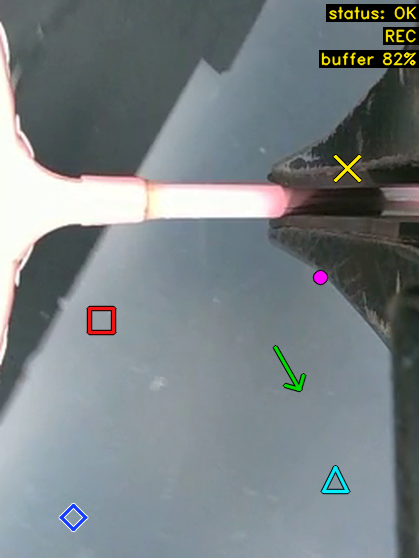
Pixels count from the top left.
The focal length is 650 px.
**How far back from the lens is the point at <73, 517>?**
23.6 cm.

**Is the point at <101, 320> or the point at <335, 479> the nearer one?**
The point at <101, 320>.

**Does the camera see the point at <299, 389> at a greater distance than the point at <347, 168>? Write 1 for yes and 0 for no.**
1

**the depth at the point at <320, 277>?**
26.9 cm.

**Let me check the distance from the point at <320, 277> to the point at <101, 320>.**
9.5 cm.

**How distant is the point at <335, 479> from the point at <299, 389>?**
5.0 cm.

